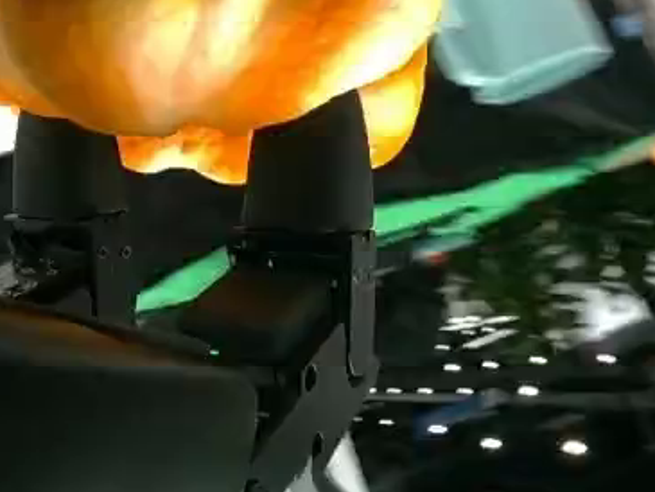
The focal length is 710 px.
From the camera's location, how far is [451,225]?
1281 millimetres

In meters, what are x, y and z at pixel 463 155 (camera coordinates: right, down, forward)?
(0.175, -0.118, 0.920)

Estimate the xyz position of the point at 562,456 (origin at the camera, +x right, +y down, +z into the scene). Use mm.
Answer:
(1303, 1173, 4111)

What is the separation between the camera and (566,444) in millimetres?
4102

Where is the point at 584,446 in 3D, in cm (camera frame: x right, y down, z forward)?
(140.7, 110.1, 406.9)

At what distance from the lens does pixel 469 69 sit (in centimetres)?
42.9

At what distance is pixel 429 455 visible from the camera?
14.098 feet

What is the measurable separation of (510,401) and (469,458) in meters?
0.425

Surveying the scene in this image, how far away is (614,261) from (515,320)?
53.8 centimetres

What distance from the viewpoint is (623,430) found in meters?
3.983

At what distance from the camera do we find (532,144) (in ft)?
3.126

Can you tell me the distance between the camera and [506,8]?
411mm

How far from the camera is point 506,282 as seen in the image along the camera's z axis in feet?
11.455

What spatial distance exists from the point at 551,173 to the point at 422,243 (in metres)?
0.411

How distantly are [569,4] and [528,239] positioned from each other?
3.162m

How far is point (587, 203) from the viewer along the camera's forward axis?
3339 millimetres
